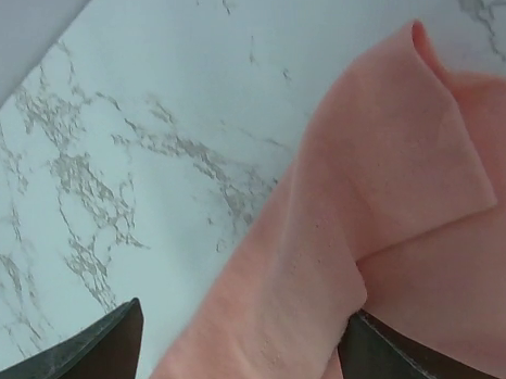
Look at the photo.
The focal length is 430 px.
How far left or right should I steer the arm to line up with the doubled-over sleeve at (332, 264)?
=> 32 mm to the right
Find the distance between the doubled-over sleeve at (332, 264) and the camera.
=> About 144 mm
